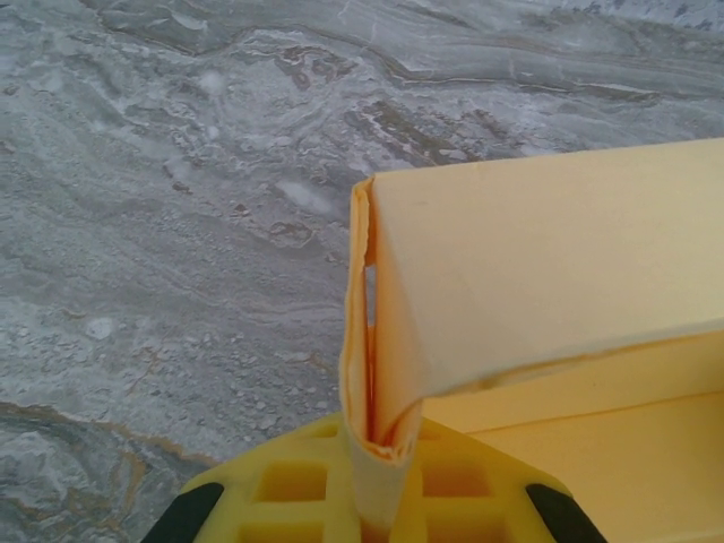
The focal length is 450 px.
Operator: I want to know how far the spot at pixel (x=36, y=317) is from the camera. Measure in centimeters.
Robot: 18.6 cm
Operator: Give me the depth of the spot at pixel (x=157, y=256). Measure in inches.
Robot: 8.2 in
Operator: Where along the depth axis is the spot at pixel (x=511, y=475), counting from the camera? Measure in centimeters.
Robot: 6.4 cm
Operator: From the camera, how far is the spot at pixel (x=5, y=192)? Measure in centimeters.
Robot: 21.7 cm
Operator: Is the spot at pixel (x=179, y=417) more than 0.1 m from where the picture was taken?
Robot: yes
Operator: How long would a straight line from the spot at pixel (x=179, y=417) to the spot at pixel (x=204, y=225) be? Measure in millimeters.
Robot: 94 mm
